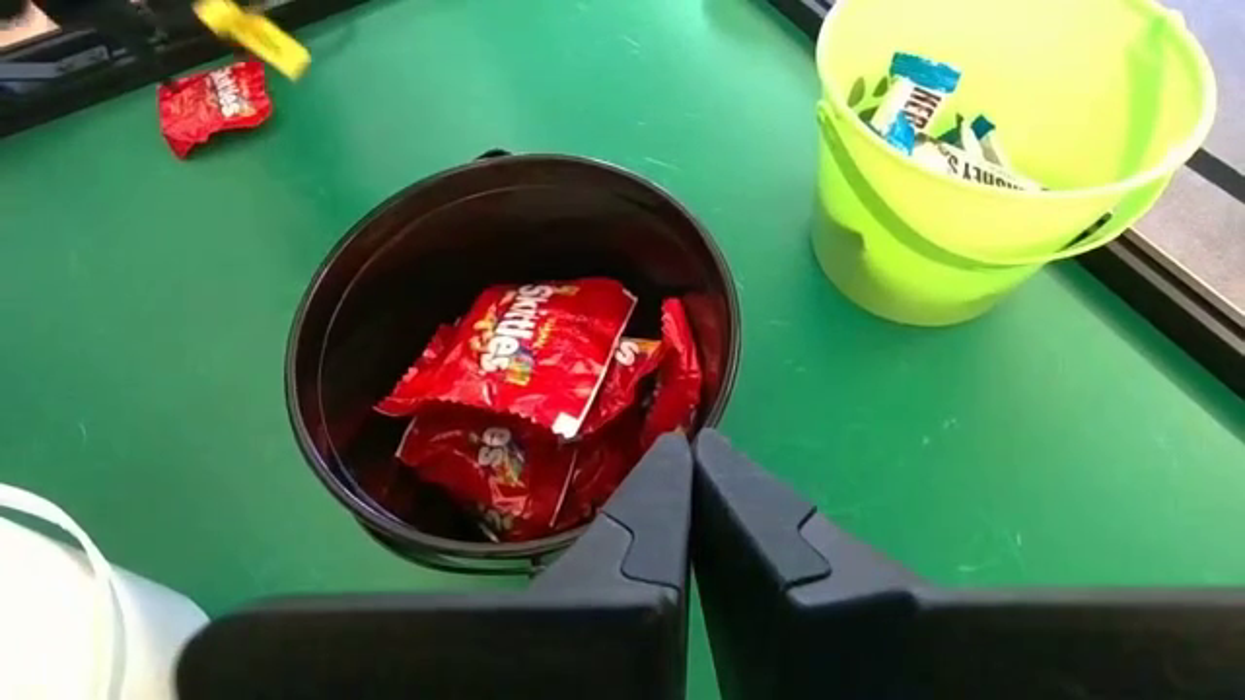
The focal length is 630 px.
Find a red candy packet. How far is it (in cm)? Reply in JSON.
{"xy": [214, 100], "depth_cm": 42.4}
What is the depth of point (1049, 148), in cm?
31.0
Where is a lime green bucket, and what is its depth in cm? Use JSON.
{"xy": [1086, 78], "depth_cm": 28.6}
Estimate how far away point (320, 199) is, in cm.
38.8
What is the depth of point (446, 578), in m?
0.275
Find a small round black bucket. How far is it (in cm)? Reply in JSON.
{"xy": [516, 216], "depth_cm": 25.2}
